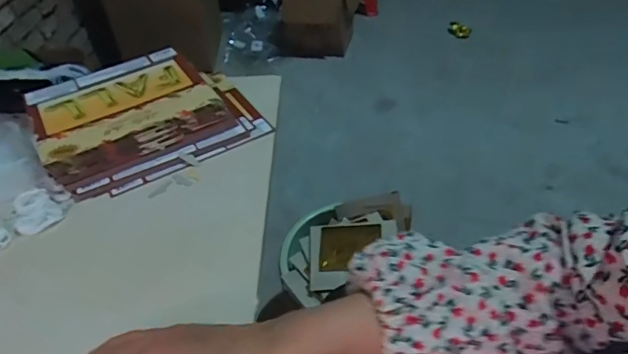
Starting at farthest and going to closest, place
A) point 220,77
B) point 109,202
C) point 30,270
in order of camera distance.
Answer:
point 220,77 > point 109,202 > point 30,270

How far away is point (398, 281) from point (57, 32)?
6.199 feet

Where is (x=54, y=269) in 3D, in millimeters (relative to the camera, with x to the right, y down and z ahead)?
(-239, 85, 426)

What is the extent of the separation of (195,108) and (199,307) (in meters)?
0.220

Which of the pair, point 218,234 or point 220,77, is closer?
point 218,234

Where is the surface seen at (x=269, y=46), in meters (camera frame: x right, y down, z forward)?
(-0.199, -0.582, 2.075)

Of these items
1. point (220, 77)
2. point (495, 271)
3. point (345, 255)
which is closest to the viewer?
point (495, 271)

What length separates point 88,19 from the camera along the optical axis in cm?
187.2

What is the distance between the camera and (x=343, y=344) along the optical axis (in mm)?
291

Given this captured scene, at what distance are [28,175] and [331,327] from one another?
38.6 cm

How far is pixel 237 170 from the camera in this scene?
489mm

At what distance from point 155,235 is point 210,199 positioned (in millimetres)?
66

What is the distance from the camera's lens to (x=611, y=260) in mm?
274

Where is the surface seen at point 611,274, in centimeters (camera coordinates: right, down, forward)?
(17.5, 5.7, 27.3)

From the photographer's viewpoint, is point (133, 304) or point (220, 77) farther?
point (220, 77)

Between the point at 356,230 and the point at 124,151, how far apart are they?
640mm

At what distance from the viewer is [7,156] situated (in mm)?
506

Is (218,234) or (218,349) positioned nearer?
(218,349)

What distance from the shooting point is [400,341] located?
0.290 meters

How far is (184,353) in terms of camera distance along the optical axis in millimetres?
262

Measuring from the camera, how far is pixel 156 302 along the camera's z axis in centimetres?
42.9

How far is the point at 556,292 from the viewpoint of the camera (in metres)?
0.308
